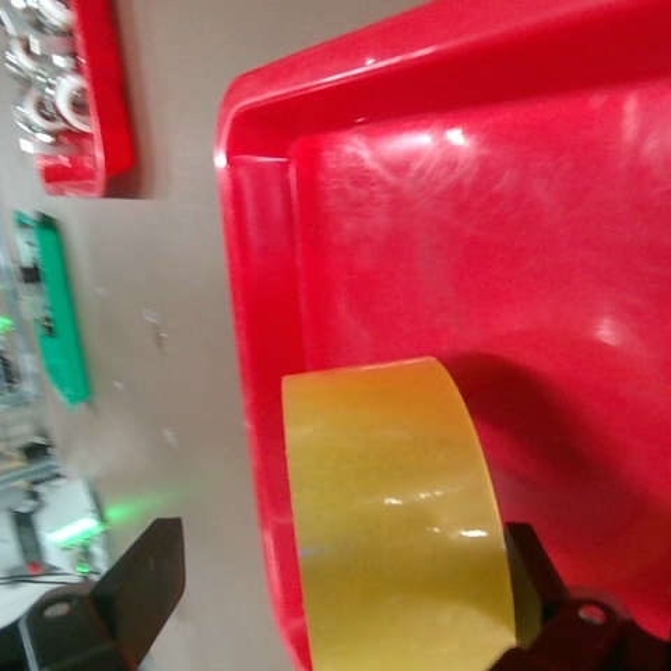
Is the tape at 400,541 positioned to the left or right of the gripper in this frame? Hmm, right.
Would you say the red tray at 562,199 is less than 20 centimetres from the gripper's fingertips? yes
